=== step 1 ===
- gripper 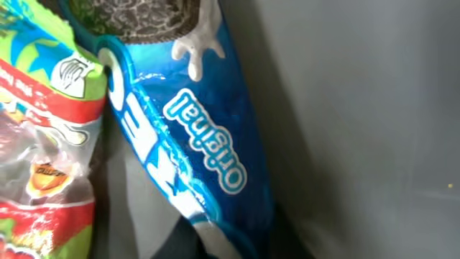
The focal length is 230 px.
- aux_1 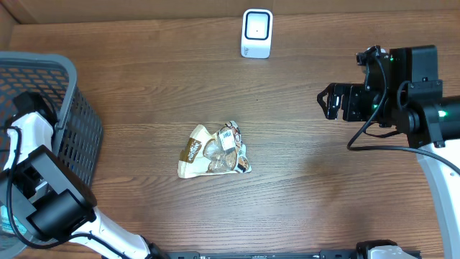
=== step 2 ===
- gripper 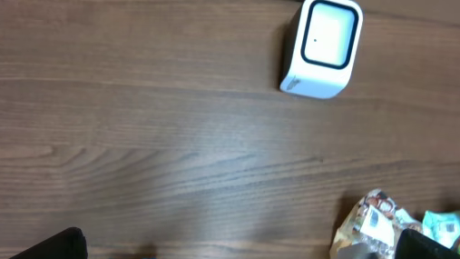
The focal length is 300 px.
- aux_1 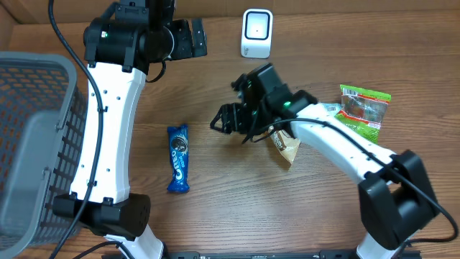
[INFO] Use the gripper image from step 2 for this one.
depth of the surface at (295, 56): 396 mm
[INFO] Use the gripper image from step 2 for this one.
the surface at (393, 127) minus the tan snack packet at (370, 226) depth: 90 mm
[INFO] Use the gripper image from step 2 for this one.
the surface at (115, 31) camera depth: 427 mm
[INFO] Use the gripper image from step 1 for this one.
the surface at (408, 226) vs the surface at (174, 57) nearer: The surface at (174, 57)
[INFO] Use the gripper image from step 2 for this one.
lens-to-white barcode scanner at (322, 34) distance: 396 mm
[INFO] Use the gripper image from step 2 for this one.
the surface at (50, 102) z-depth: 392 mm
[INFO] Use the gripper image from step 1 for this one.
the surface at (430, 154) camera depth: 89 mm
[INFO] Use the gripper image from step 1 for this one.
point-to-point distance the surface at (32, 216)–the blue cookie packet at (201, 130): 82 mm
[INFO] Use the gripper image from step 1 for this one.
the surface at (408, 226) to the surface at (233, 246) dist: 75 mm
